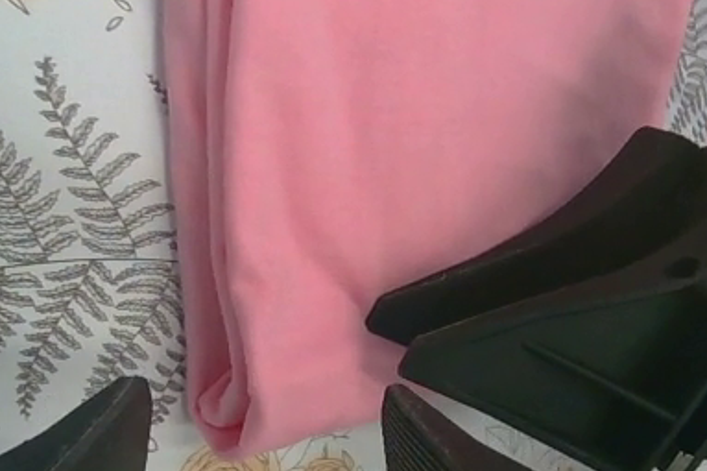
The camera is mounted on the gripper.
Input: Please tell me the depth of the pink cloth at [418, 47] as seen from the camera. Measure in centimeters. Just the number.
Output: 22
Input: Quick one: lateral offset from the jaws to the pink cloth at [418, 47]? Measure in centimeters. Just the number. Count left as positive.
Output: -5
